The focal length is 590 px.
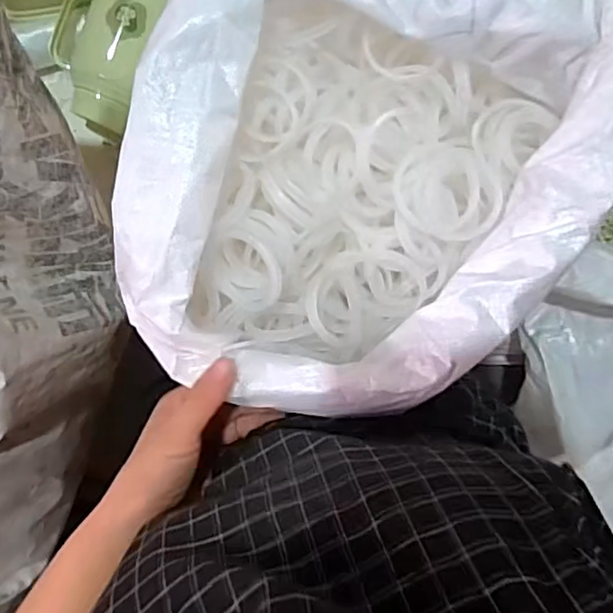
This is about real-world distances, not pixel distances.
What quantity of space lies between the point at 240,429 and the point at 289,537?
0.182m

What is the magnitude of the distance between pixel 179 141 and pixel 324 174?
0.120 metres

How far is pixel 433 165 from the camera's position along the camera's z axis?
1.454 feet

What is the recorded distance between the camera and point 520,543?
258 mm

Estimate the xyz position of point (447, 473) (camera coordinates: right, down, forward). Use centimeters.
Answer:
(6.1, 7.3, 29.7)

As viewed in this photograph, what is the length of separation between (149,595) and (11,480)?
365 mm

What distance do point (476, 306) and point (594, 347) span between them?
3.221ft

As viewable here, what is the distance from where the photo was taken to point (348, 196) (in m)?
0.461

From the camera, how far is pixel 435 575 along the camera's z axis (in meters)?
0.255

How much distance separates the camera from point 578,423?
1270mm

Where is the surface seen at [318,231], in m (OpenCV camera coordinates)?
(0.007, -0.062, 0.468)

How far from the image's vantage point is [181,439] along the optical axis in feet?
1.245

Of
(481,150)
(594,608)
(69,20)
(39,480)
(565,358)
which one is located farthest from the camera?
(565,358)

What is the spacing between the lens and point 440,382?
38.5cm

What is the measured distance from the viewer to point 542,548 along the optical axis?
255 mm

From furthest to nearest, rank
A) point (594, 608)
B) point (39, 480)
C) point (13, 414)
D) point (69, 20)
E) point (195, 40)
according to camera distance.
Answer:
point (69, 20) → point (39, 480) → point (13, 414) → point (195, 40) → point (594, 608)

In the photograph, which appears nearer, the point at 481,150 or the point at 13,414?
the point at 481,150

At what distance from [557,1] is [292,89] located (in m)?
0.181

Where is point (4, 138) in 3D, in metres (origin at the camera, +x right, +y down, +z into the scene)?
(-0.255, -0.141, 0.454)

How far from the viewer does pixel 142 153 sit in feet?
1.264

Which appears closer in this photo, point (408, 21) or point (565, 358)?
point (408, 21)

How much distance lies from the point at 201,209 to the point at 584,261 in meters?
0.920

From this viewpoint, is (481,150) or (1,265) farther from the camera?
(1,265)
